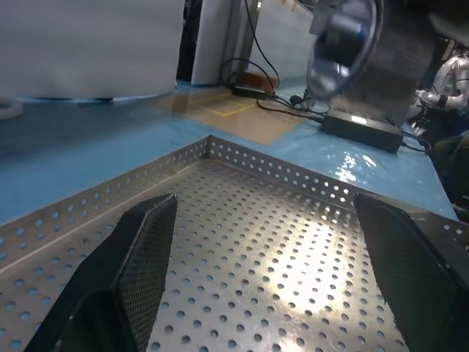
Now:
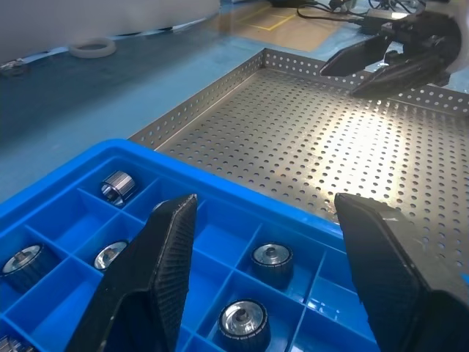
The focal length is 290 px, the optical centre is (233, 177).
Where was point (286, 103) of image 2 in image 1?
[226, 211]
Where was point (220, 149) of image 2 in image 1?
hidden
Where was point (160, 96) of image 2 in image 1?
[46, 183]
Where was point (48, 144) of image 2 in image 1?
out of view
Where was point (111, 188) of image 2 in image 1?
out of view
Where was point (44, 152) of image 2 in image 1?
out of view
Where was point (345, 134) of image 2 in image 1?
[304, 270]
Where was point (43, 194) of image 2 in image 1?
out of view
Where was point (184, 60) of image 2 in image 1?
[109, 137]
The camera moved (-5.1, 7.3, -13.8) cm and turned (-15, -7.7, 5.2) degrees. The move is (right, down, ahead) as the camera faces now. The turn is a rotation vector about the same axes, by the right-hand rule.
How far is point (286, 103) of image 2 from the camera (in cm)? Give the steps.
Same point in image 1: (226, 211)
Lens distortion: small
Without the rotation = (226, 211) rotated by (15, 7.7, -5.2) degrees = (265, 133)
Shift in y = 133 - 103 = 30 px
Pixels from centre = 133 - 177 = -44 px
Depth = (focal length · move down - pixels from centre · move ahead) / shift = (290 · 7.3 - (-44) · (-13.8)) / 30 = (2117 - 607.2) / 30 = 1509.8 / 30 = 50.3 cm
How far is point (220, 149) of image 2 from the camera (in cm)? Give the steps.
Same point in image 1: hidden, so can't triangulate
Estimated depth ≈ 38.8 cm
